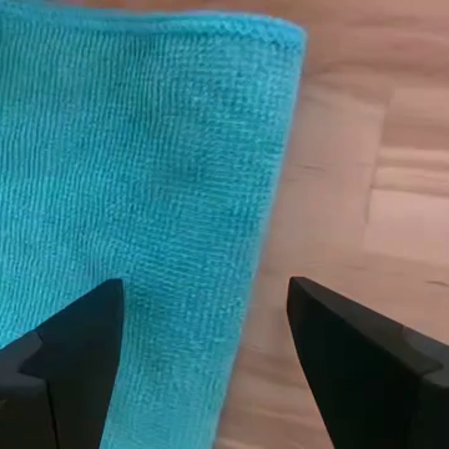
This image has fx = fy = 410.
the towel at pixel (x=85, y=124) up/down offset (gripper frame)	41 mm up
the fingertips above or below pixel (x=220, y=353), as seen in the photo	above
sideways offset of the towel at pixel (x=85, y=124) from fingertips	38 mm to the left
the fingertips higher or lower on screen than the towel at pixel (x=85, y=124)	lower
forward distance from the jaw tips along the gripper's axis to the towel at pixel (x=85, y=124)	31 mm
